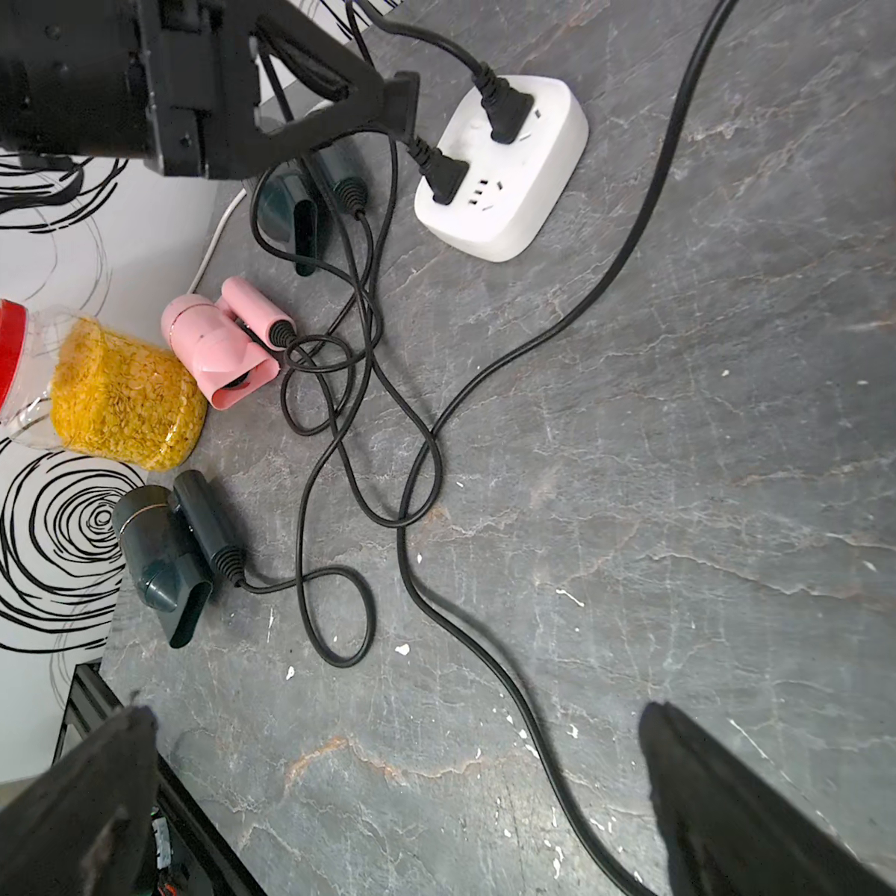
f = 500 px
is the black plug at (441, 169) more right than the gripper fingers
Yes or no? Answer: yes
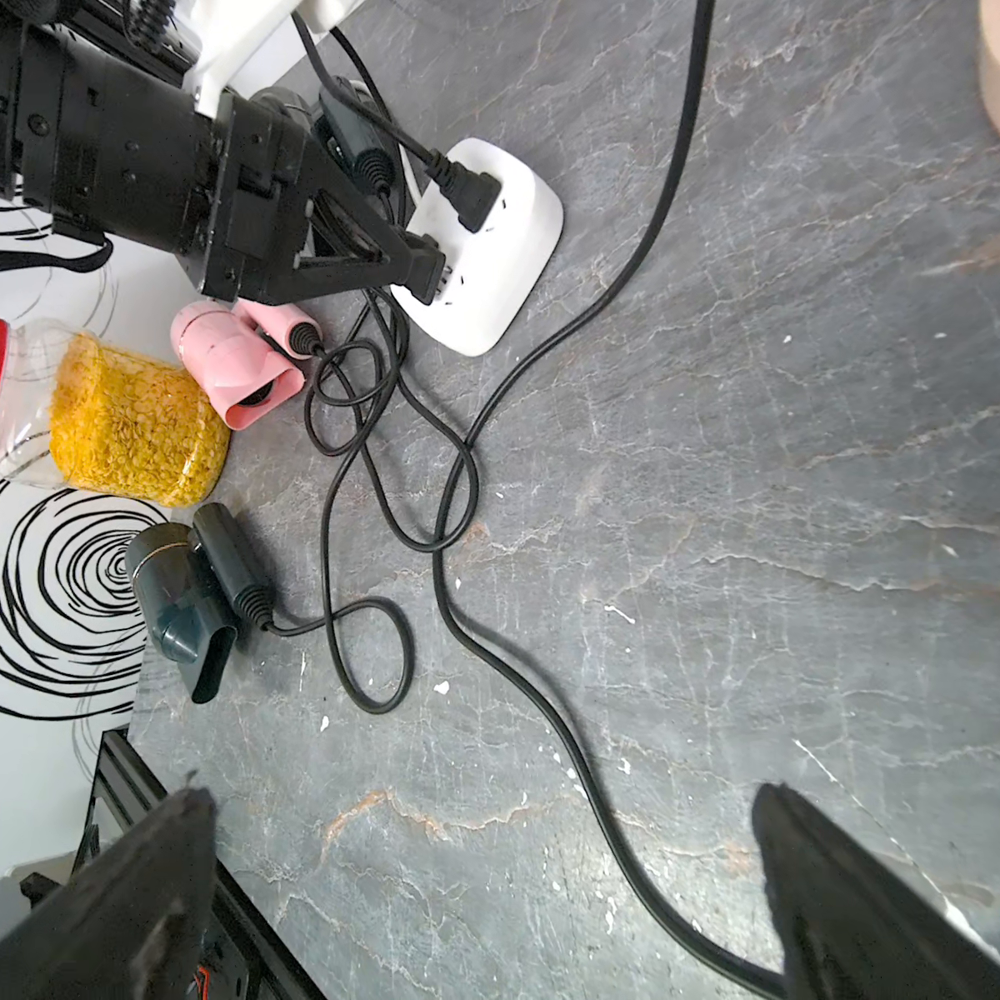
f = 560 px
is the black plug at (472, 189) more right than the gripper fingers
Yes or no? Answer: no
